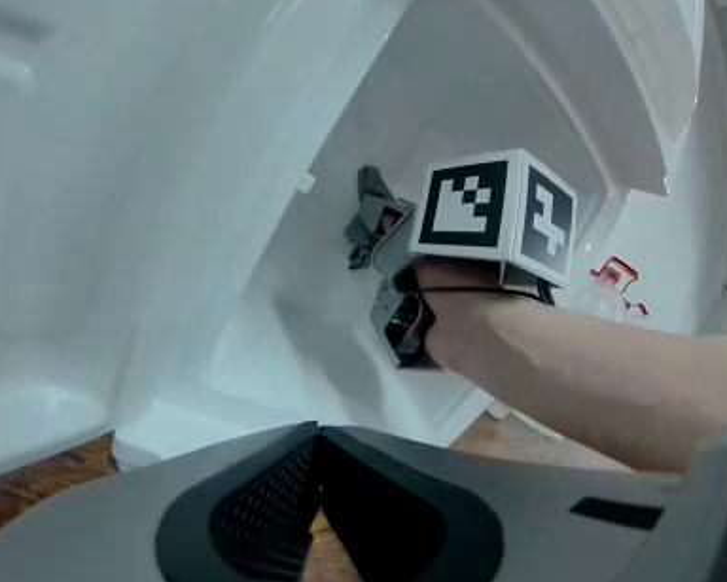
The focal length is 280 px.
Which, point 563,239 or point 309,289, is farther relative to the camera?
point 309,289

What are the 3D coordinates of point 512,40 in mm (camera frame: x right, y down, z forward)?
(92, -144, 126)

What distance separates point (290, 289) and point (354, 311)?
8.2 cm

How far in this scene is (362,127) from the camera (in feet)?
0.88

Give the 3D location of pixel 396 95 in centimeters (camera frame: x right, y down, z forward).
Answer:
(3.7, -19.1, 24.8)

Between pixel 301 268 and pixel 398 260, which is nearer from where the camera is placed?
pixel 398 260

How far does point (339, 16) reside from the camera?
89mm

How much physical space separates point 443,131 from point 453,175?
5.63 inches

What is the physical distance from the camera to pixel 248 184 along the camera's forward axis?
0.12 meters

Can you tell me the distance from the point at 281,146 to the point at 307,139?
15 mm

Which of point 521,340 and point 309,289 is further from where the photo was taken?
point 309,289

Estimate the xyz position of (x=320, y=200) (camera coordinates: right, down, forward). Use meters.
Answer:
(-0.045, -0.098, 0.296)

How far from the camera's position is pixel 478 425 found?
0.58 meters

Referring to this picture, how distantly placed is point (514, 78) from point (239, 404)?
29.7cm

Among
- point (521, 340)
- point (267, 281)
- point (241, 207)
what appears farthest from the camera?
point (267, 281)

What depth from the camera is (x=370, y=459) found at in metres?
0.08

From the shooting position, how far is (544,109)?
0.553ft

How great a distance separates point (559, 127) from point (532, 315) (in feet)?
0.46

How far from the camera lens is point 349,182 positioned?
0.29 metres

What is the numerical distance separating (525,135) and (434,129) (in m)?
0.09

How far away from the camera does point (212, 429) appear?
16.7 cm

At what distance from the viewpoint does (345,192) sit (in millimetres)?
298

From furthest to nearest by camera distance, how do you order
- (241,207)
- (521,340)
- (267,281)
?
(267,281), (521,340), (241,207)
